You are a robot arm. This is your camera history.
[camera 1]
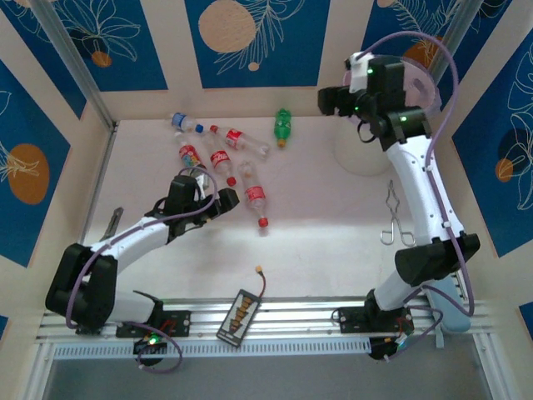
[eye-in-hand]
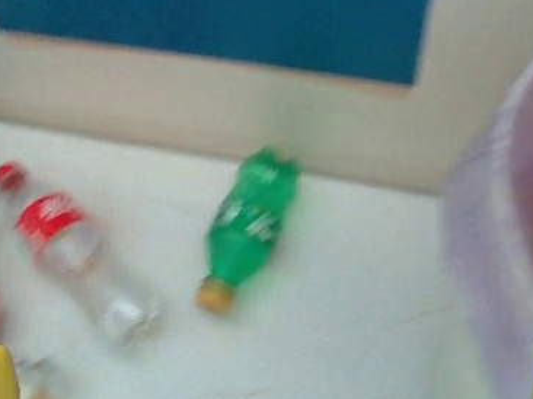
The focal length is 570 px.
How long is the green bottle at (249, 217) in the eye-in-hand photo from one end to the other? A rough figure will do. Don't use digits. sixteen centimetres
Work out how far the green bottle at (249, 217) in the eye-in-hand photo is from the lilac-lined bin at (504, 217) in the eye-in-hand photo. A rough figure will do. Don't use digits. thirty-one centimetres
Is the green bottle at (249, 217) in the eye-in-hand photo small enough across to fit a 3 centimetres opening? nope
